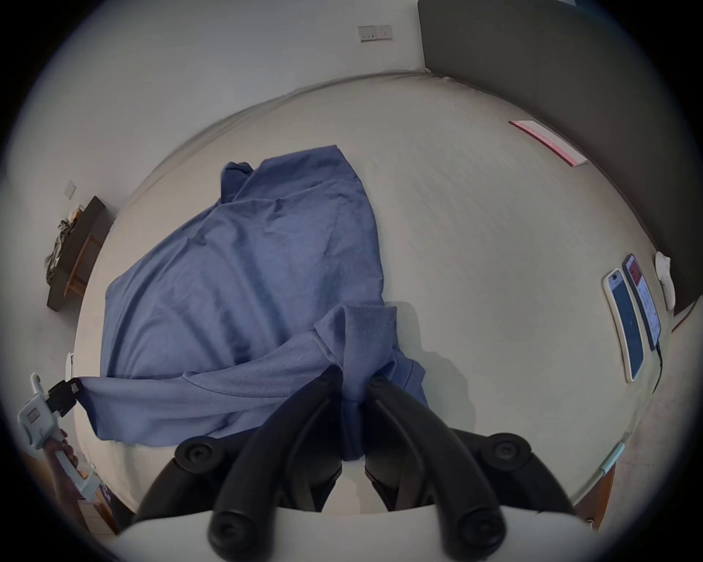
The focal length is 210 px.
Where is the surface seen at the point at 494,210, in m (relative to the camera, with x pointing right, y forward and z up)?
(0.179, 0.211, 0.089)

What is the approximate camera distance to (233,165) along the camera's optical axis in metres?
0.242

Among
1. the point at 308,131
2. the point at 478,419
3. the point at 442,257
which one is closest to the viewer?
the point at 478,419

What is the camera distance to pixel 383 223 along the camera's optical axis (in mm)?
226

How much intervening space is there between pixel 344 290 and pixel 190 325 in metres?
0.191

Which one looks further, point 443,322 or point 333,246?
point 333,246

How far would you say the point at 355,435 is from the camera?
0.276 feet

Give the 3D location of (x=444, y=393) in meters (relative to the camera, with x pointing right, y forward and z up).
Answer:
(0.075, 0.141, -0.089)

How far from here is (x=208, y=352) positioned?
18.1 cm

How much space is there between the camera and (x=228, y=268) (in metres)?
0.221

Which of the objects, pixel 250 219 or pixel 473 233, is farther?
pixel 250 219

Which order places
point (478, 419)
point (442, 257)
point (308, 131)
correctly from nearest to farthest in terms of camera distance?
1. point (478, 419)
2. point (442, 257)
3. point (308, 131)

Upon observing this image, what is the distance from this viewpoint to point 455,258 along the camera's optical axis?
0.630 ft

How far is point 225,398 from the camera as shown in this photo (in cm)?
14.7

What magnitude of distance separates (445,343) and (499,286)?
0.266 ft

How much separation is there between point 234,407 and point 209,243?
21.5 centimetres

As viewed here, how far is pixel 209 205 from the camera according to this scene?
0.325 meters

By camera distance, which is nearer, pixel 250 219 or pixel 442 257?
pixel 442 257

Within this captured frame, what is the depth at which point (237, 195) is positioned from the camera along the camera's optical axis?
0.253 m

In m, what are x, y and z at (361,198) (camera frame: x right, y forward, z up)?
(0.012, 0.233, 0.098)

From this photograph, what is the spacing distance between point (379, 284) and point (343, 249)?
5.1cm

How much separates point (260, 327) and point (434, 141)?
1.278 feet

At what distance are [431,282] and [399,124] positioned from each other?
1.183 ft
